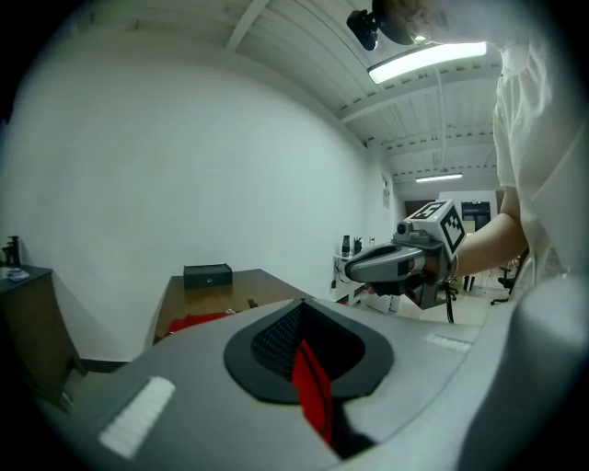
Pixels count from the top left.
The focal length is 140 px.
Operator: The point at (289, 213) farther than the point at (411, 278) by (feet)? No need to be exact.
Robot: Roughly 3 feet.
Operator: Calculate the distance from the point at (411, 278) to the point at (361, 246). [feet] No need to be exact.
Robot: Roughly 5 feet.
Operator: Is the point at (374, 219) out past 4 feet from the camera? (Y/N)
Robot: Y.
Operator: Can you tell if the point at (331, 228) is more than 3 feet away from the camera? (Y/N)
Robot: Y.
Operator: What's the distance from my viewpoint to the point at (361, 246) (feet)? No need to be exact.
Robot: Roughly 5 feet.
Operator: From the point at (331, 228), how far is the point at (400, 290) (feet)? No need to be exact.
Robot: Roughly 5 feet.
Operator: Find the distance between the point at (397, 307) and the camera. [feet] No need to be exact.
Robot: Roughly 5 feet.
